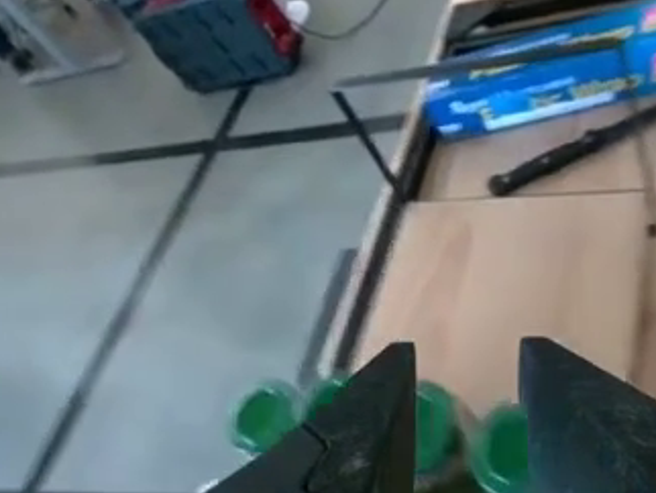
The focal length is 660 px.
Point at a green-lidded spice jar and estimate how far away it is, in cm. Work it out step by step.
Position in the image: (263, 420)
Opposite edges: (233, 443), (294, 389)
Span in pixels = sqrt((294 - 233)^2 + (443 - 389)^2) = 81 px
Physical span: about 4.4 cm
Depth = focal length * physical span / span in pixels = 660 * 4.4 / 81 = 35.9 cm
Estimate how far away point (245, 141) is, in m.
2.339
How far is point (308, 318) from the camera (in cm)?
170.1
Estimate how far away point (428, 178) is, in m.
0.640
